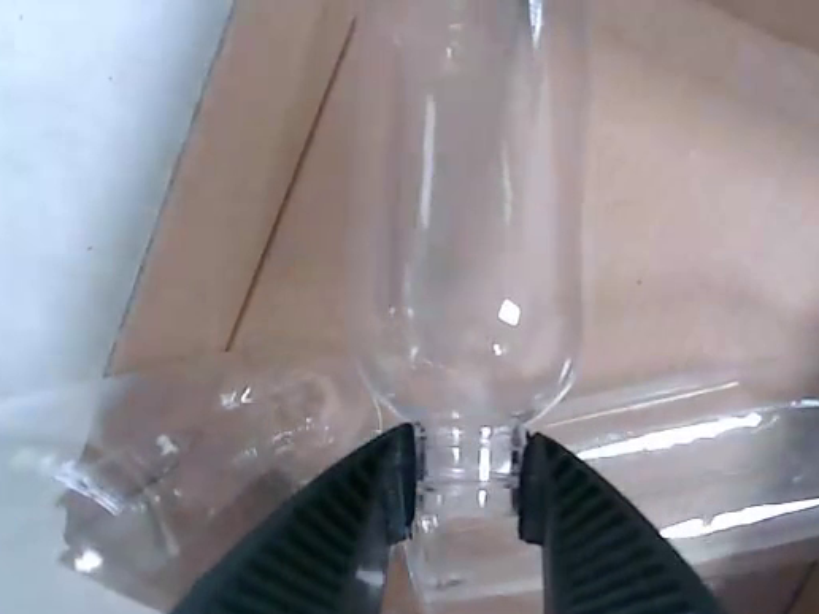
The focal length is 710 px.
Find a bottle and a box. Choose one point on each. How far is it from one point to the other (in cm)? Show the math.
Bottle: pixel (473, 88), depth ≈ 15.8 cm
Box: pixel (783, 162), depth ≈ 16.6 cm
Offset in the image plane ≈ 7.3 cm
Depth offset = 16.6 − 15.8 = 0.8 cm
Straight-line distance = √(offset in the image plane² + depth offset²) = √(7.3² + 0.8²) = 7.3 cm
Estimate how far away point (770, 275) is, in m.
0.169
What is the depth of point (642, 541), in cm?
10.5
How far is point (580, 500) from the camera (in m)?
0.116
